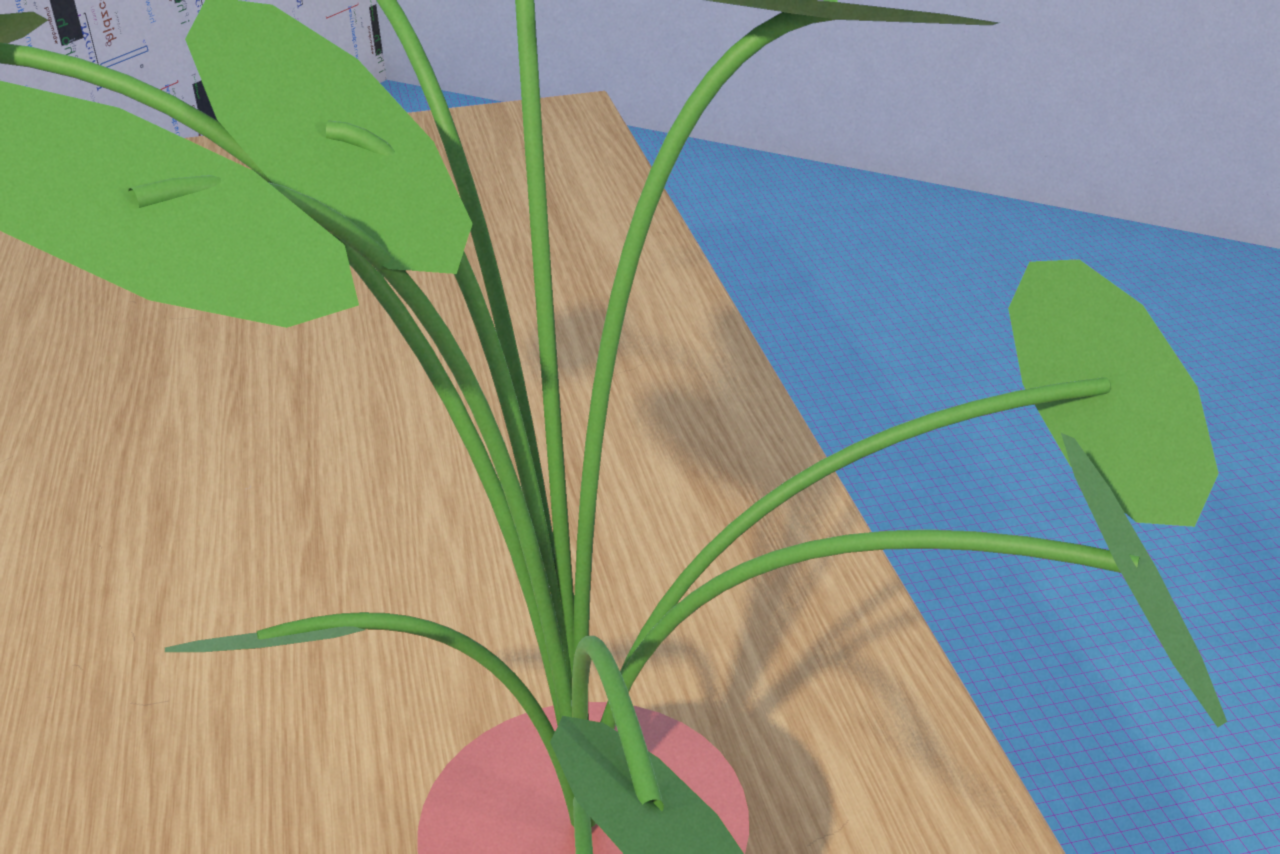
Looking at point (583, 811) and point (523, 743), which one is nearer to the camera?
point (583, 811)

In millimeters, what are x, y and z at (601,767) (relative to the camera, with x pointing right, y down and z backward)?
(-7, 58, -238)

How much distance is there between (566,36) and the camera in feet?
9.857

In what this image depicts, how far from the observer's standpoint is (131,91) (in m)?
0.274

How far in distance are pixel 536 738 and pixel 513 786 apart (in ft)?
0.062

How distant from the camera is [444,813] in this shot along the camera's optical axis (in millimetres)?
391

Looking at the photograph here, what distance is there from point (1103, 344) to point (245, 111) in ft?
0.657

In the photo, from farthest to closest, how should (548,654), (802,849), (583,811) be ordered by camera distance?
(802,849), (548,654), (583,811)

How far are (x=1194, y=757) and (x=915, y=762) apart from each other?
1124 mm

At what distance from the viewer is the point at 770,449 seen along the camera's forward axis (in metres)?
0.677

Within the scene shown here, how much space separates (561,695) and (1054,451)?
172.3 centimetres

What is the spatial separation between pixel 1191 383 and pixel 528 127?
6.26 inches

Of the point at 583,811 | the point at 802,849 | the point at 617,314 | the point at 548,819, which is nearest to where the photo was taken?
the point at 617,314

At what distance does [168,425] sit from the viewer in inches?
28.03

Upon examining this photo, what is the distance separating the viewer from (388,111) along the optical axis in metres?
0.284

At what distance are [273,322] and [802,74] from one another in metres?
2.655

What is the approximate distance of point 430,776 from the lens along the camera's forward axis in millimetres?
511

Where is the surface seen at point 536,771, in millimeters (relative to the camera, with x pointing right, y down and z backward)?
(-30, 98, -402)

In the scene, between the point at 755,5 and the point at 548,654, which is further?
the point at 548,654

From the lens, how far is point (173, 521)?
2.114 ft

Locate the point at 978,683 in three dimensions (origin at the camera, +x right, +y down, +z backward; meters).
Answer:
(0.383, 0.290, -1.597)

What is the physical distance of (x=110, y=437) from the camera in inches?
27.73
